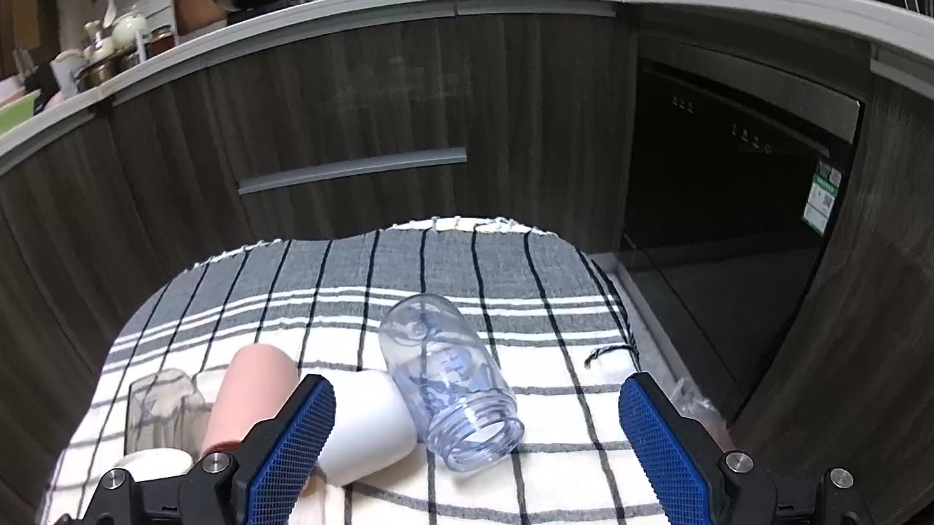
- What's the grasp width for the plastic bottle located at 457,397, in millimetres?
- 62 millimetres
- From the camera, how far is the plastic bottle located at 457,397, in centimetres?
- 23.3 centimetres
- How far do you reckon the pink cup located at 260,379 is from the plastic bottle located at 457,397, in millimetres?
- 138 millimetres
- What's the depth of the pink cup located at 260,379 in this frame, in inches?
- 9.5 inches
